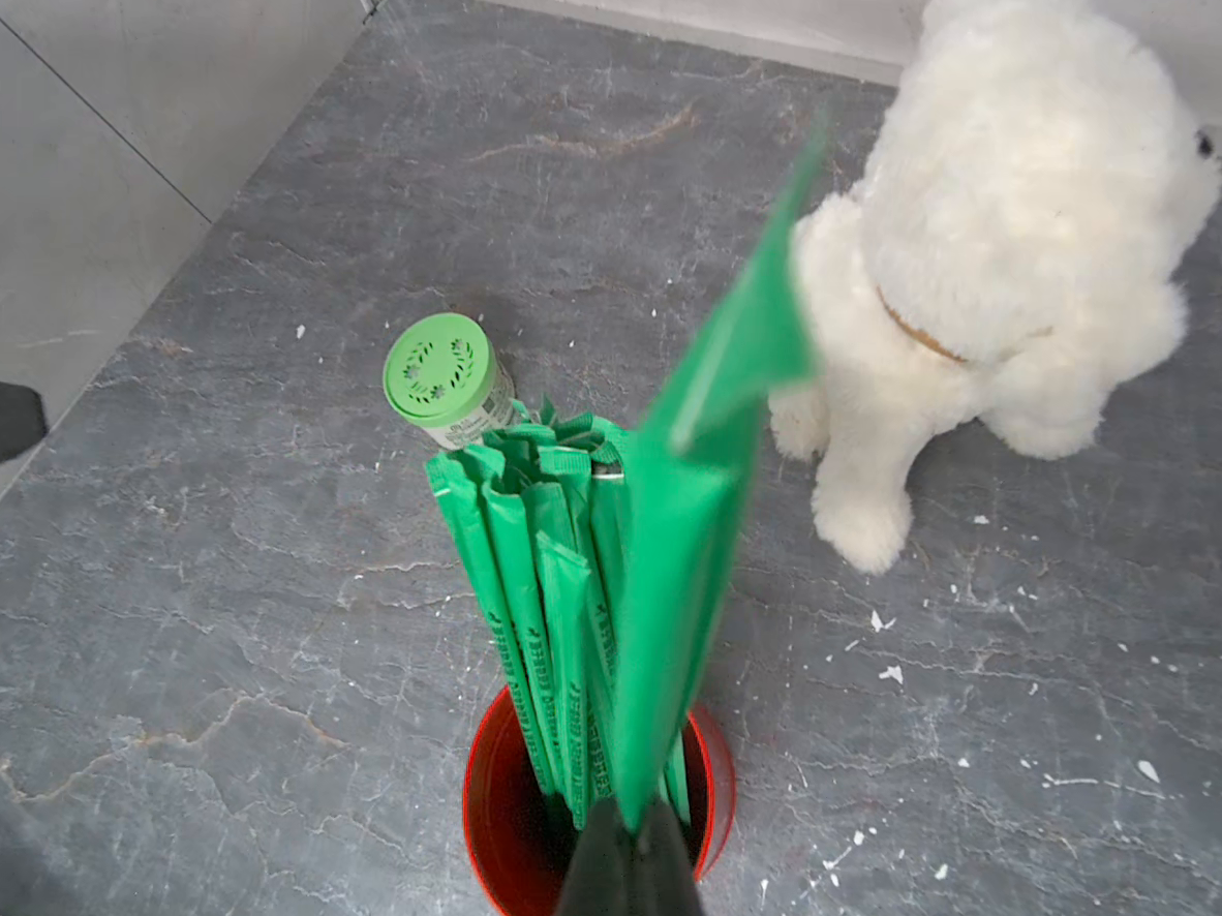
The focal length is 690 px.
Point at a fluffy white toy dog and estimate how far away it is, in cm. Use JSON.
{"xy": [984, 288], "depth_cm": 22.0}
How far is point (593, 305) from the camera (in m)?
0.465
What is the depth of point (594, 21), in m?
0.571
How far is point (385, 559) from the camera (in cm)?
42.6
